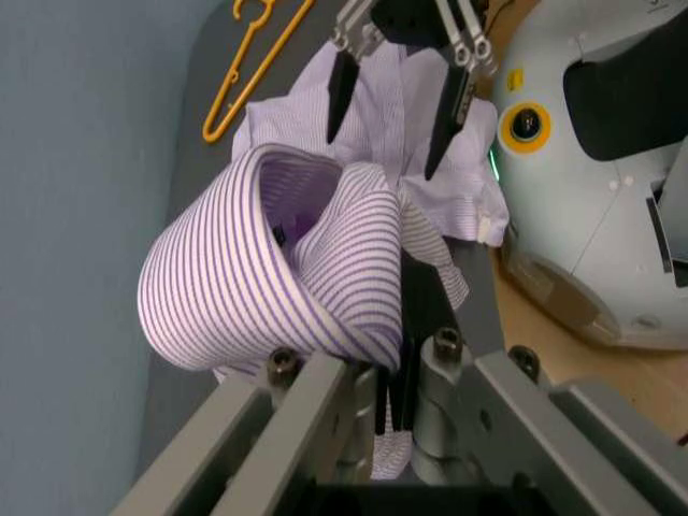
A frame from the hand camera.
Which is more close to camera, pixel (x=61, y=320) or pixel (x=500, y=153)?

pixel (x=61, y=320)

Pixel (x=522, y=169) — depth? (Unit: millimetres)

643

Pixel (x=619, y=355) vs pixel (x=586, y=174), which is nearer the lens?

pixel (x=586, y=174)

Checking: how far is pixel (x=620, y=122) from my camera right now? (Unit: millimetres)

599

